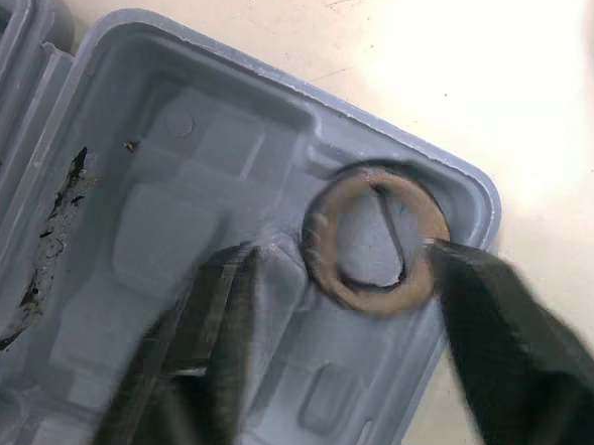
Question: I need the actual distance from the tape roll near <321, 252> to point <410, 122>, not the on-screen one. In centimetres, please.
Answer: roughly 5.1 centimetres

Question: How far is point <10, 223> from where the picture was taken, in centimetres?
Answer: Estimated at 10.3 centimetres.

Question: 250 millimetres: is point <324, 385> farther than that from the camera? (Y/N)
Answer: N

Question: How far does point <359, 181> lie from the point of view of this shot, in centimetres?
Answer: Somewhere near 11.3 centimetres.

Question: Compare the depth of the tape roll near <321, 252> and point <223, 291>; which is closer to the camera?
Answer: Point <223, 291> is nearer the lens.

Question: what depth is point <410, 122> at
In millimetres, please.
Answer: That's 126 millimetres.

